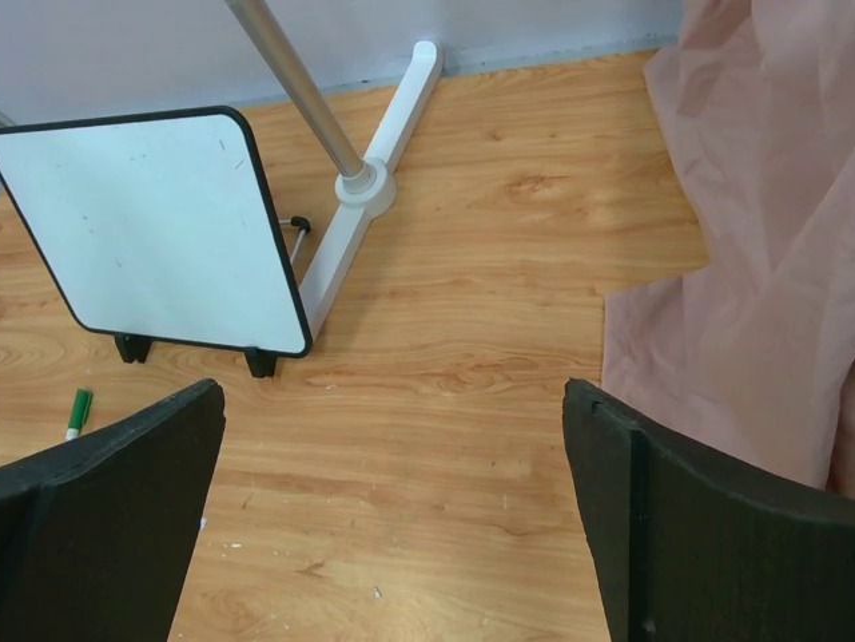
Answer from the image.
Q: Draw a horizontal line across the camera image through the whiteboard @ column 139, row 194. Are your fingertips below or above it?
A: Below
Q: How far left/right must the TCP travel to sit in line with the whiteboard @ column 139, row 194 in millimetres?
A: Left by 219 mm
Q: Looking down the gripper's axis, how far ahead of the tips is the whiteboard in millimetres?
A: 294 mm
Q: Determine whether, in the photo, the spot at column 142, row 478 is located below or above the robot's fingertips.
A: Below
